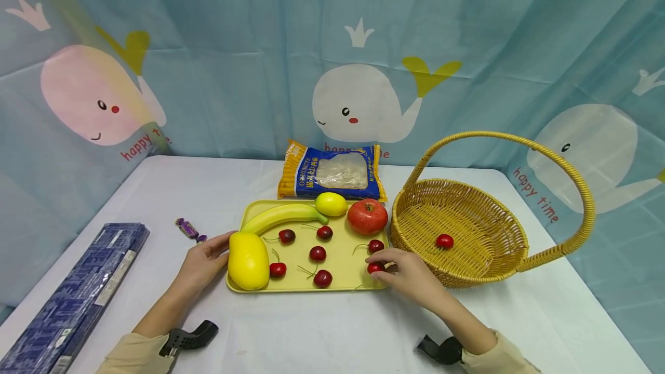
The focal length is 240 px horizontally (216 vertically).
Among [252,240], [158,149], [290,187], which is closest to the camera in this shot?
[252,240]

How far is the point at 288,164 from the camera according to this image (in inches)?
22.82

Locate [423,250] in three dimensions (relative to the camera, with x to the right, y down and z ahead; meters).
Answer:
(0.175, 0.146, 0.500)

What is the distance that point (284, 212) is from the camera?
496mm

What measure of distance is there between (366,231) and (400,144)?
0.988ft

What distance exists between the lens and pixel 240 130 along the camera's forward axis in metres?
0.627

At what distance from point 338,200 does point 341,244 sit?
0.102 m

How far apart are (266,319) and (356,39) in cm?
57.5

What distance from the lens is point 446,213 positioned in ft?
1.879

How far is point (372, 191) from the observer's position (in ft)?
1.873

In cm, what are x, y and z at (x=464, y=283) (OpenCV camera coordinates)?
(21.1, 18.0, 40.6)

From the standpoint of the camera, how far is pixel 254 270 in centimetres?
39.9

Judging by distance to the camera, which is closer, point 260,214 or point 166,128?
point 260,214

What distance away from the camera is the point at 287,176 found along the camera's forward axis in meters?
0.561

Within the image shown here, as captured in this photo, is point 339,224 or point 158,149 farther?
point 158,149

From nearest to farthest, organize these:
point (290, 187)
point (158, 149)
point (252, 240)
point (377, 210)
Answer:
point (252, 240) → point (377, 210) → point (290, 187) → point (158, 149)

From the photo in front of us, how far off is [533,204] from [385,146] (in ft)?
1.357

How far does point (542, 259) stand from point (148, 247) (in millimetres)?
684

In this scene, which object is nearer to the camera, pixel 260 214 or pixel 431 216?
pixel 260 214

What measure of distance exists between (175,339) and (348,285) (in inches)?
10.55

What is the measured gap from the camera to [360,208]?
1.598 feet

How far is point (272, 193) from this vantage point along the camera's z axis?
22.76 inches

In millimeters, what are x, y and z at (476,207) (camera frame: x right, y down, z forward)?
(319, 52, 560)
